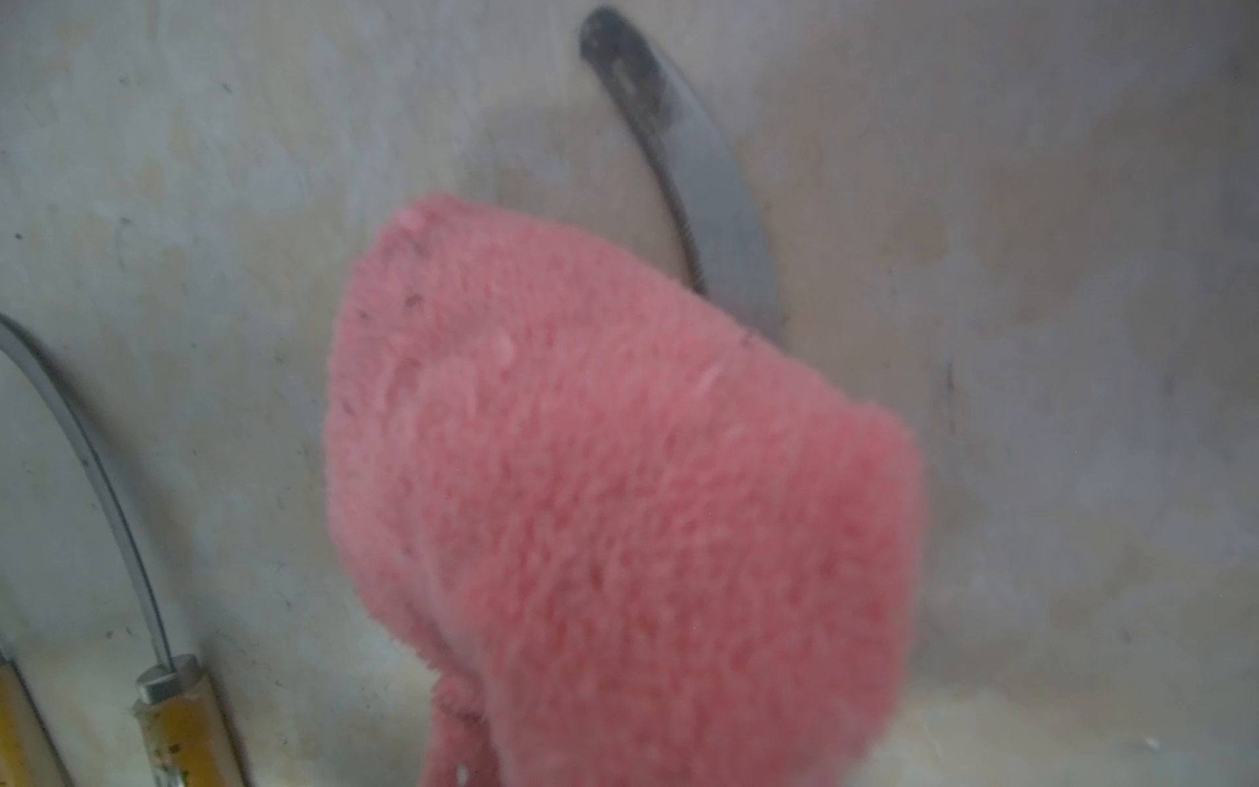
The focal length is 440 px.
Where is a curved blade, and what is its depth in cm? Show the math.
Position in the image: (692, 162)
Edge pixels: (663, 190), (732, 156)
Size in the image = sqrt((732 - 663)**2 + (190 - 156)**2) = 77 px
Real size ~ 1.3 cm
Depth = focal length * real size / size in the image = 440 * 1.3 / 77 = 7.4 cm
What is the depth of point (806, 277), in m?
0.079
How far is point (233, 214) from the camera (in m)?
0.119
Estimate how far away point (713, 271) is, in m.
0.083
